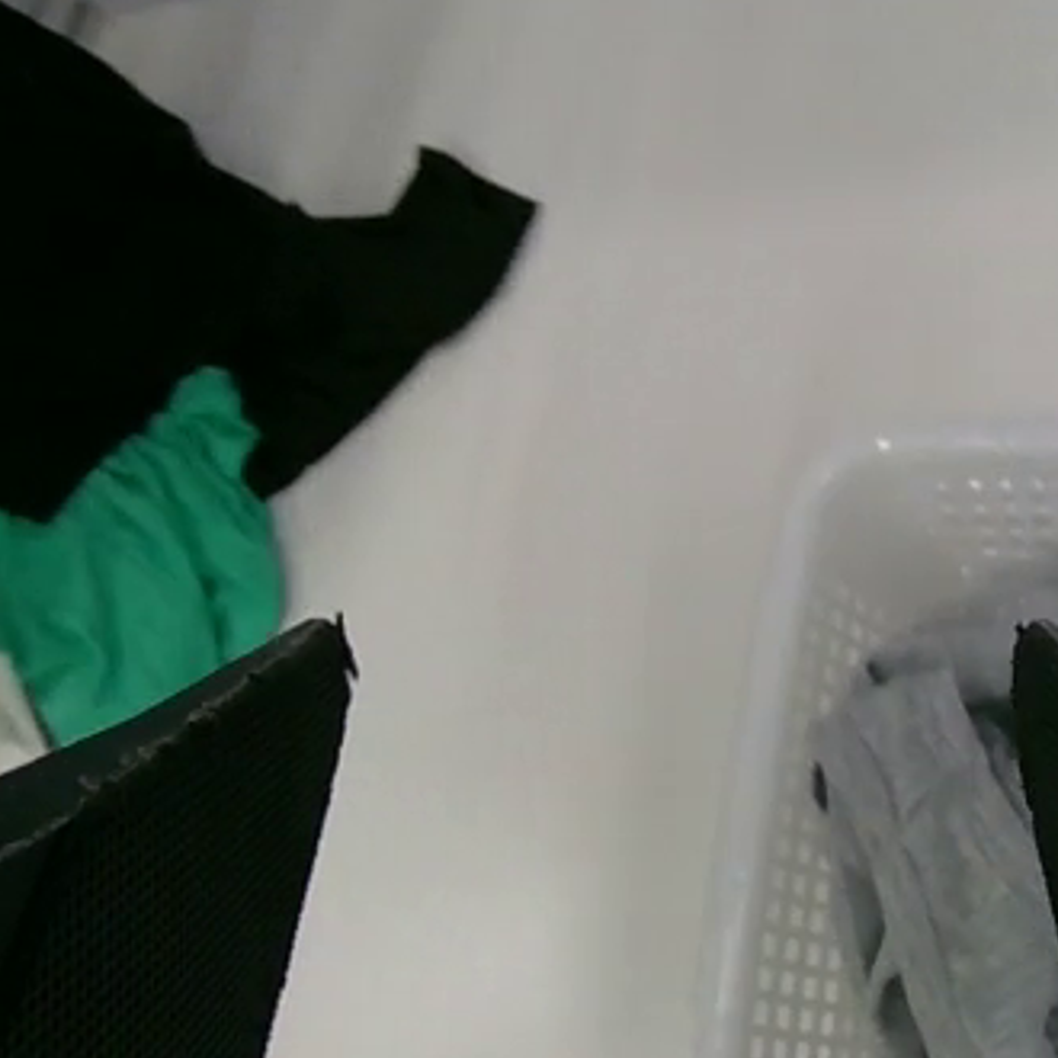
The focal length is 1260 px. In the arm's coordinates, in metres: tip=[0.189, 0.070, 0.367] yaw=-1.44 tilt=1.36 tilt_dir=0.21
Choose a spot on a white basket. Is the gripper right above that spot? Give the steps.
White basket: at (799, 742)
Where the gripper would land: (982, 903)
Offset right in the image ≈ -0.061 m
Offset up in the image ≈ 0.062 m
Image right, in the arm's axes = (cos(yaw), sin(yaw)) = (cos(-1.44), sin(-1.44)) = (0.130, -0.991)
Image up, in the arm's axes = (-sin(yaw), cos(yaw)) = (0.991, 0.130)
Move = offset right × image right + offset up × image up = -0.061 × (0.130, -0.991) + 0.062 × (0.991, 0.130) = (0.054, 0.069) m
Goal = tip + move = (0.189, 0.070) + (0.054, 0.069) = (0.243, 0.139) m
Distance to move = √(0.054² + 0.069²) = 0.088 m
Lined up (within 0.02 m)? 0.088 ≥ 0.02, so no
